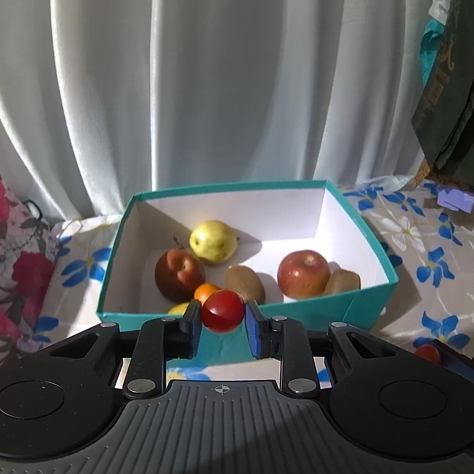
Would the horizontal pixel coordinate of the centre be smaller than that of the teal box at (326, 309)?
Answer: Yes.
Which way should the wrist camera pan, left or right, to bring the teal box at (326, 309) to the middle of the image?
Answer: Right.
